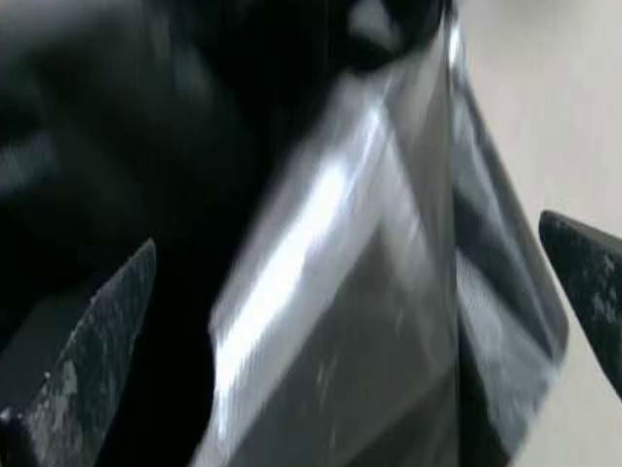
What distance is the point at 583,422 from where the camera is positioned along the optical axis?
0.812ft

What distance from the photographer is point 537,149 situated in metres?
0.243

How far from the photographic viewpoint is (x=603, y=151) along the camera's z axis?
237 millimetres

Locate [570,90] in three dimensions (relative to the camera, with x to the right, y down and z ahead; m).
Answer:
(0.133, -0.055, 0.240)

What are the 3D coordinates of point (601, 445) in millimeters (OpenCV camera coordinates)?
(147, 80, 245)

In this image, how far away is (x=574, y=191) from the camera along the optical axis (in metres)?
0.239

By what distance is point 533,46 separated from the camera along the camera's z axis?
0.794 feet

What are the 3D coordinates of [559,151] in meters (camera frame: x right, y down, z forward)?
(0.126, -0.031, 0.240)

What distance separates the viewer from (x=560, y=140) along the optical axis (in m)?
0.240

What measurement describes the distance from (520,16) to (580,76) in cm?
3.8

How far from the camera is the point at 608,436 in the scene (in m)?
0.244

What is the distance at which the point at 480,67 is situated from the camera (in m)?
0.249

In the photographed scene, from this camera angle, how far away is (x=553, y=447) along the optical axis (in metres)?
0.253
